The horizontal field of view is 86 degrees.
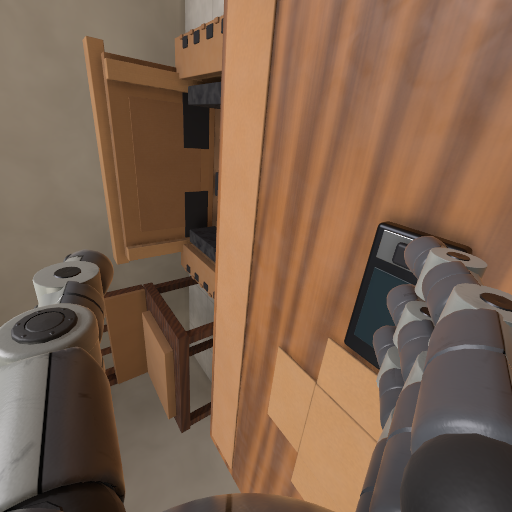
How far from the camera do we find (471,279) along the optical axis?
0.095 meters

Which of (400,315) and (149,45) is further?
(149,45)

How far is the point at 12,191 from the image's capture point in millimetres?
1861

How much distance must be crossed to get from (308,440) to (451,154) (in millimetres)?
462

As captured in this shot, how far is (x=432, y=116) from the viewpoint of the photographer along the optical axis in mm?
235

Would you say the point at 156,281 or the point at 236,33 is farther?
the point at 156,281

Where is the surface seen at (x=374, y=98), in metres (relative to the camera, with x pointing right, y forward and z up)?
(0.119, 0.272, 0.158)

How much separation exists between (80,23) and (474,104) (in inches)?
95.63

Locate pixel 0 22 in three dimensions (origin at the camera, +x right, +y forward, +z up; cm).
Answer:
(-146.0, 154.8, 133.4)

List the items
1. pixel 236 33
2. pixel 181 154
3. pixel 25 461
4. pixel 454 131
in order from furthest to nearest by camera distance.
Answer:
pixel 181 154 → pixel 236 33 → pixel 454 131 → pixel 25 461

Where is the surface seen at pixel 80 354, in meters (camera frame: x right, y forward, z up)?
(-0.054, 0.084, -0.030)

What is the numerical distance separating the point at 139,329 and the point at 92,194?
1132 mm

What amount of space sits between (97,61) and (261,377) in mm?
1734

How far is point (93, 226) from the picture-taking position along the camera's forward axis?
7.352 feet

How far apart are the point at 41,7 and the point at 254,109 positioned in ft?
7.088

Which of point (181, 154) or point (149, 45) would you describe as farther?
point (149, 45)

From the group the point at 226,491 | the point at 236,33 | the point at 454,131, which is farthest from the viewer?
the point at 226,491

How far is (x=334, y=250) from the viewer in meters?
0.346

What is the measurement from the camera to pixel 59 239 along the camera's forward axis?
2134 millimetres

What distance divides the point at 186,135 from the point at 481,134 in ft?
5.905

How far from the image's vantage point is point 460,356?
0.061 metres

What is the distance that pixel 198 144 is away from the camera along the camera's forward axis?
5.978 ft

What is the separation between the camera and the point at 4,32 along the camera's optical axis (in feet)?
5.153
